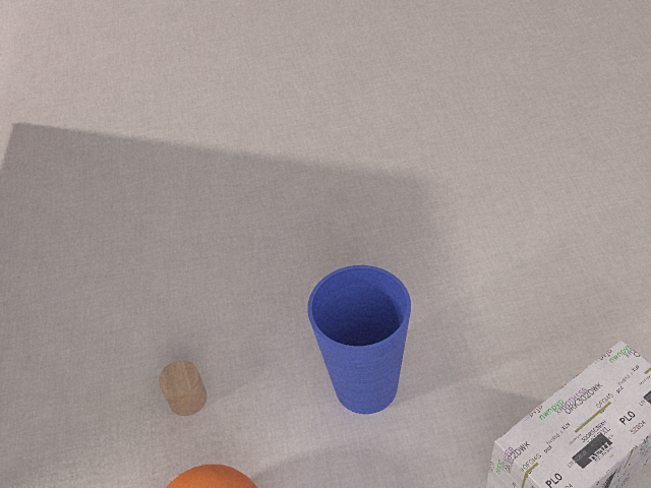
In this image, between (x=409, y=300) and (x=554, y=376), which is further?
(x=554, y=376)

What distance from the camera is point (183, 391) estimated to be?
59.4cm

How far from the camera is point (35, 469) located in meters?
0.600

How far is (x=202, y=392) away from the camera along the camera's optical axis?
0.615 m

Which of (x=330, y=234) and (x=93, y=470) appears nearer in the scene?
(x=93, y=470)

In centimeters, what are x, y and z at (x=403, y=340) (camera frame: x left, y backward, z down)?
(-5.4, -54.0, 6.7)

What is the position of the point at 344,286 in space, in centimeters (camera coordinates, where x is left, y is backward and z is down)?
(-1.4, -56.9, 3.1)

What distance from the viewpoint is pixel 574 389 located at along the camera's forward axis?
0.519m

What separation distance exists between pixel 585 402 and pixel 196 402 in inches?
11.40

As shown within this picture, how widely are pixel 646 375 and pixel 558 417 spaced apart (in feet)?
0.226

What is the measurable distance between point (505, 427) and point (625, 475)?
3.63 inches

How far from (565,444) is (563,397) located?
0.034 m

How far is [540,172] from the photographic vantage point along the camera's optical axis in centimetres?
75.6

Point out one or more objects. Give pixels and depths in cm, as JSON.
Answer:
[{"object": "cup", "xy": [361, 320], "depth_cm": 60.0}, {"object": "cylinder", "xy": [183, 387], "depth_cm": 59.7}]

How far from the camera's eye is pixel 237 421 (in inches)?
24.09

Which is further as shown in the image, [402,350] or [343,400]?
[343,400]

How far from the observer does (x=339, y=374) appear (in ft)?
1.834

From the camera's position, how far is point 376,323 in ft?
1.962
